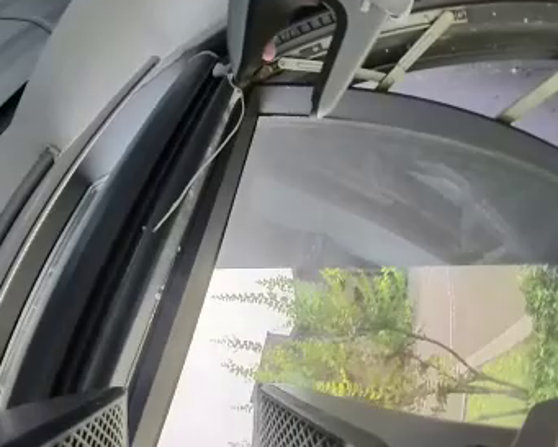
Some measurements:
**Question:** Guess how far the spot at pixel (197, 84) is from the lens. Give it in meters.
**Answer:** about 0.315 meters

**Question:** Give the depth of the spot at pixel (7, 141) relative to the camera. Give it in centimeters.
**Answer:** about 47.9 centimeters

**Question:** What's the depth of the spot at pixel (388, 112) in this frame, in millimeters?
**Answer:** about 395 millimeters

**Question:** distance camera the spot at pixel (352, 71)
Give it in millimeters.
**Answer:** about 174 millimeters

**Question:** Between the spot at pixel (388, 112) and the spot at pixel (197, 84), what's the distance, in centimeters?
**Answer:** about 29.1 centimeters

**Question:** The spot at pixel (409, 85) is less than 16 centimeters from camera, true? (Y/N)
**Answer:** N

